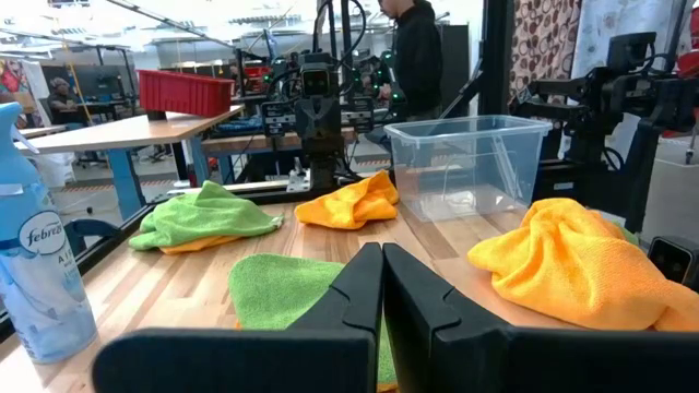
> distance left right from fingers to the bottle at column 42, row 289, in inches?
Around 11.9 in left.
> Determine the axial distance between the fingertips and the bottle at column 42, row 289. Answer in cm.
18.2 cm more.
